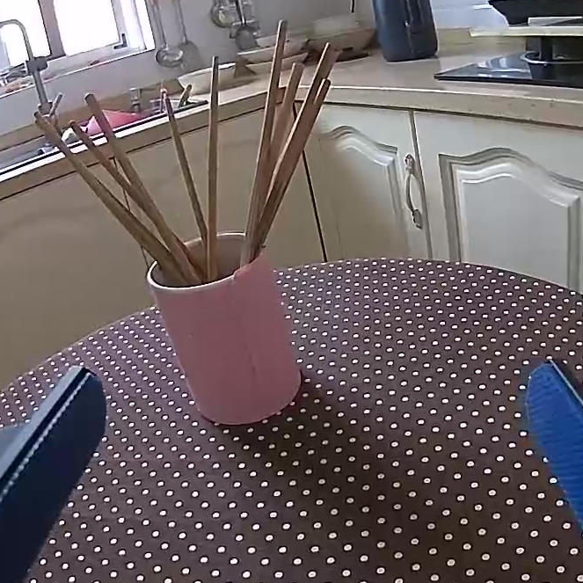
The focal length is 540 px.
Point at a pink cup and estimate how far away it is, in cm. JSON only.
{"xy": [227, 331], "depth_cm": 33.3}
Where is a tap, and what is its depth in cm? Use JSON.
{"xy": [32, 64], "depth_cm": 130.3}
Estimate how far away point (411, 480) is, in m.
0.28
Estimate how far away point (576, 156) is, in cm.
68.4
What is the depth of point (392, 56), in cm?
131.2
